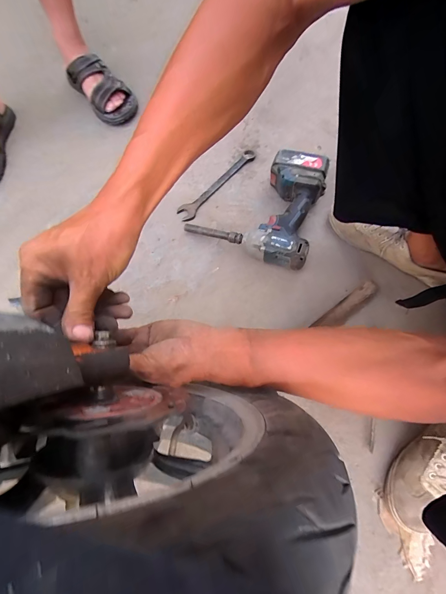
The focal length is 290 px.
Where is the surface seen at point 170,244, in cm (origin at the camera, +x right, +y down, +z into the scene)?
(-11.4, -11.3, 63.4)

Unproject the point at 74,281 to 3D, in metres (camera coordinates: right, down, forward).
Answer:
(-0.125, -0.013, 0.246)

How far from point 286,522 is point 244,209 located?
609 millimetres

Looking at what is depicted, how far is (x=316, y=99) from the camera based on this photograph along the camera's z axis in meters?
0.74

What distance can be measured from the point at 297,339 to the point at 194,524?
0.737 feet

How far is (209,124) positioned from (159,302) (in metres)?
0.37

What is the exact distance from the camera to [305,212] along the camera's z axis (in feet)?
1.97

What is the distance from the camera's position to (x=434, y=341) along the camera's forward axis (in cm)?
29.1

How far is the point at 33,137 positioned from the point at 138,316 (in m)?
0.56

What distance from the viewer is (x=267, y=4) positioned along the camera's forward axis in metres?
0.25

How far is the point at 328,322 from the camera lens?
520mm

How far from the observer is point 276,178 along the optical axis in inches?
24.73

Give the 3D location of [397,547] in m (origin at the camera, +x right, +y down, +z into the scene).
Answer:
(0.254, 0.367, 0.429)

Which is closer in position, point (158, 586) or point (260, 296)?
point (158, 586)

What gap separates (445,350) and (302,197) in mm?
405

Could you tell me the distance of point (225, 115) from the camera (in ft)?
0.95

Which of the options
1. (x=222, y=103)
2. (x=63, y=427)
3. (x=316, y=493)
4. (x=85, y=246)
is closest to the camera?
(x=316, y=493)

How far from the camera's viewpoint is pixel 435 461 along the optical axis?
419 mm

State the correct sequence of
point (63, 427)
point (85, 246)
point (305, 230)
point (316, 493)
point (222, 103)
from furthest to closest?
1. point (305, 230)
2. point (222, 103)
3. point (85, 246)
4. point (63, 427)
5. point (316, 493)

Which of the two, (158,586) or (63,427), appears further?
(63,427)

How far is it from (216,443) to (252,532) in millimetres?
189

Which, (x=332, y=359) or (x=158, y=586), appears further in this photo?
(x=332, y=359)

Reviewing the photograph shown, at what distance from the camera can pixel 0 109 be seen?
75.2cm
